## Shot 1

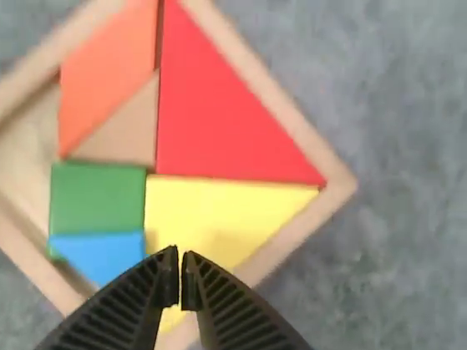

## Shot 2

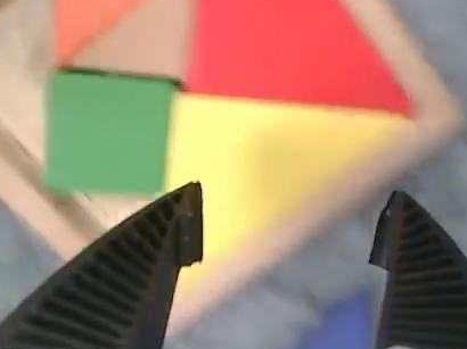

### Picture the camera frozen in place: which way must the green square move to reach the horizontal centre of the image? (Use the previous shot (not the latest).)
Right

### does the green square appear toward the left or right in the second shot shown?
Left

